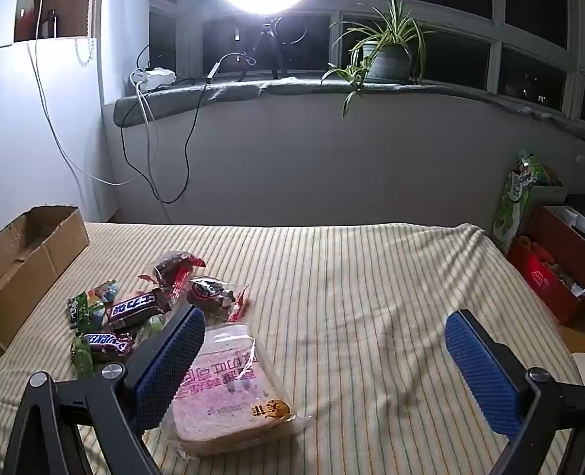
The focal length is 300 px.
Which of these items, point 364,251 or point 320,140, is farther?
point 320,140

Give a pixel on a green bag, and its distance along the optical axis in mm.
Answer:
(514,201), 691 mm

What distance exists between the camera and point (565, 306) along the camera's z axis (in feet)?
1.641

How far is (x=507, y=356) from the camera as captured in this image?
0.218 feet

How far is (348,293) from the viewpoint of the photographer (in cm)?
31.8

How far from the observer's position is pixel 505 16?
0.959 meters

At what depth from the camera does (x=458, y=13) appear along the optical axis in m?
1.019

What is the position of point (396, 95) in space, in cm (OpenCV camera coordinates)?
(24.5, -34.3, 63.1)

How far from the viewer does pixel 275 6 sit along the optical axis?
62.0cm

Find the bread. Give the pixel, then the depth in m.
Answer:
(233, 390), 0.191 m

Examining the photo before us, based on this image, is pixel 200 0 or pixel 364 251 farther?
pixel 200 0

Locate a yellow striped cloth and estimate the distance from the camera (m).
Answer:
(369,307), 0.297 m

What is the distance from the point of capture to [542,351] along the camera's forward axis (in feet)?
0.685

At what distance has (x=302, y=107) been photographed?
2.161 feet

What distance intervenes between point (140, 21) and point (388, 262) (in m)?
1.043

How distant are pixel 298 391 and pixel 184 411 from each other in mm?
93

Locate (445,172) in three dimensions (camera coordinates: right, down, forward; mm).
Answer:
(418, -178, 728)

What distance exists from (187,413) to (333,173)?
66.2 centimetres

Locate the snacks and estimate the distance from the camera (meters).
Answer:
(126, 312), 0.272 meters

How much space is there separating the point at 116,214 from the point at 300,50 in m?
1.112
